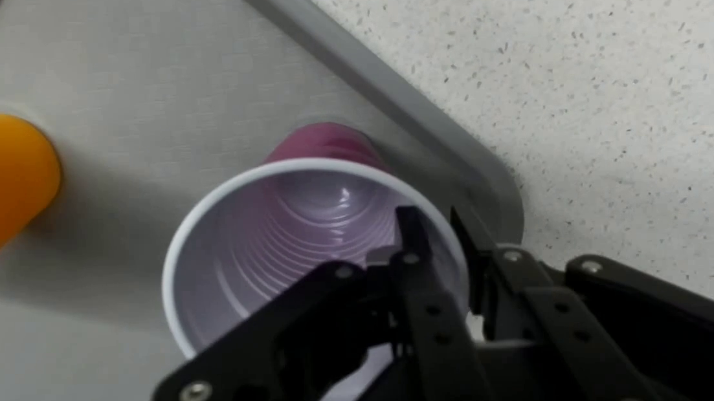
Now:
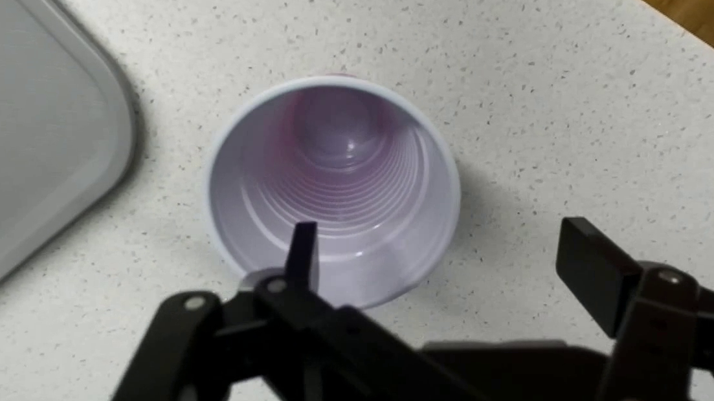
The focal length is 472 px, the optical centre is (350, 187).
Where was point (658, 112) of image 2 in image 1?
out of view
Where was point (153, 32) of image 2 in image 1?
[527, 118]
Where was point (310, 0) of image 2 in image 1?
[700, 46]
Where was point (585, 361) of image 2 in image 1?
on the gripper
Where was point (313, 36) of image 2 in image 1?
[701, 82]
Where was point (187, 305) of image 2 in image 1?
on the gripper
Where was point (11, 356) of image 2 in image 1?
out of view
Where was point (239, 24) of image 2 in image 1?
[619, 89]
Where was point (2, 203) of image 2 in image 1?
hidden
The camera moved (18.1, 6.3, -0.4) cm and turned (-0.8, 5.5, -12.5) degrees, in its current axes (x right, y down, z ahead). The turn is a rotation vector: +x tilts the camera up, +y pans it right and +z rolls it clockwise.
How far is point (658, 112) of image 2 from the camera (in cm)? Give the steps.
Same point in image 1: out of view, so can't triangulate
Estimated depth ≈ 27.4 cm
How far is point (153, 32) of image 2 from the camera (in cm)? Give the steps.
Same point in image 1: (527, 118)
Lens distortion: small
Without the rotation = (527, 118) rotated by (0.8, -5.5, 12.5) degrees = (488, 148)
Parallax in x = 488 - 153 = 335 px
Pixels from centre = 488 - 350 = 138 px
Depth = (focal length × move right - pixels from centre × move ahead) / parallax = (472 × 18.1 - 138 × (-0.4)) / 335 = (8543.2 - (-55.2)) / 335 = 8598.4 / 335 = 25.7 cm
